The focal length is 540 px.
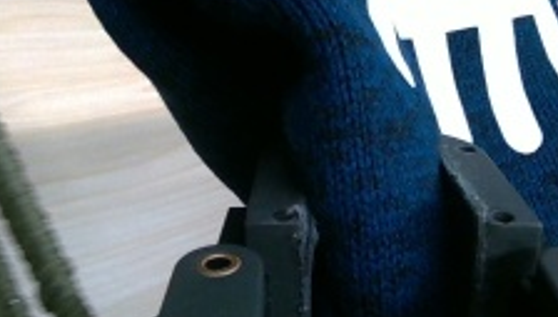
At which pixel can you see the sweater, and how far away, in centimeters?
(392, 83), 8.2 centimeters

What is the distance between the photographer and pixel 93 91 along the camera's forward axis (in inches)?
14.59

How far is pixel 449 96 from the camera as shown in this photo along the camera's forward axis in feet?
0.398

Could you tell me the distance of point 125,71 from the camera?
0.397 meters

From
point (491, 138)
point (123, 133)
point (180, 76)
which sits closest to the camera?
point (180, 76)

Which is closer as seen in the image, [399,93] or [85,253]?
[399,93]

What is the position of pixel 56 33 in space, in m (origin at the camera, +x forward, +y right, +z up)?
(0.386, -0.154, 0.087)

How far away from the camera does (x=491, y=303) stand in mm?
74

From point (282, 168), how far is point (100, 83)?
316mm

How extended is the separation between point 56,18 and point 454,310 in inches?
15.08

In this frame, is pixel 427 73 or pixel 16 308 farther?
pixel 16 308

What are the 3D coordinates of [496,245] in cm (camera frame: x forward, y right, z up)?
(7.1, 2.9, -1.2)

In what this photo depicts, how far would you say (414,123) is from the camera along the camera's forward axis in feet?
0.272

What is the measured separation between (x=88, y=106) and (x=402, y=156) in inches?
12.41

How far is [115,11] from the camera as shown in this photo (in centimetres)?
9.7

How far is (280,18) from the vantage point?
80mm

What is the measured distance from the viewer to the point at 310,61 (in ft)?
0.262
